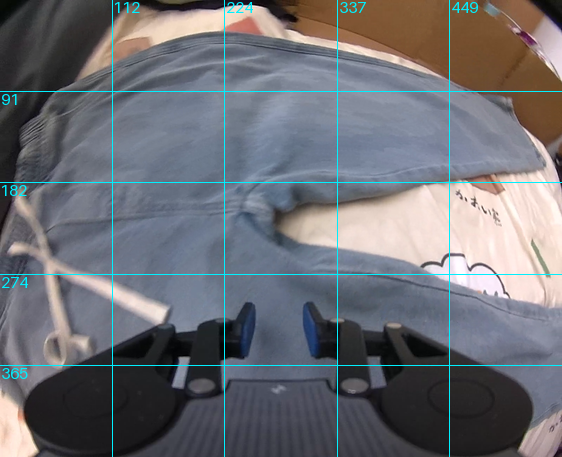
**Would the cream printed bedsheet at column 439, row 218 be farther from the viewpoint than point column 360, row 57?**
No.

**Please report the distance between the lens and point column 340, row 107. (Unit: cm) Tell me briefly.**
Somewhere near 24.4 centimeters.

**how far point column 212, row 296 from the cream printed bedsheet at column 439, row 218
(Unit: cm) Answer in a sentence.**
They're about 21.3 centimeters apart.

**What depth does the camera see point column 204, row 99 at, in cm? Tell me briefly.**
Roughly 21.4 centimeters.

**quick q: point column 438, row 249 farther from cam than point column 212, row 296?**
Yes.

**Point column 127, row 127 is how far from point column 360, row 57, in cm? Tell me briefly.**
Close to 29.2 centimeters.

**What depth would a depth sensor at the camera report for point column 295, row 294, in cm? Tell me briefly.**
Depth: 18.2 centimeters.

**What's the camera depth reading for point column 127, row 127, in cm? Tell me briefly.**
Depth: 20.2 centimeters.

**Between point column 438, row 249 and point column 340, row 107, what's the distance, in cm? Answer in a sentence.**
It's about 17.7 centimeters.

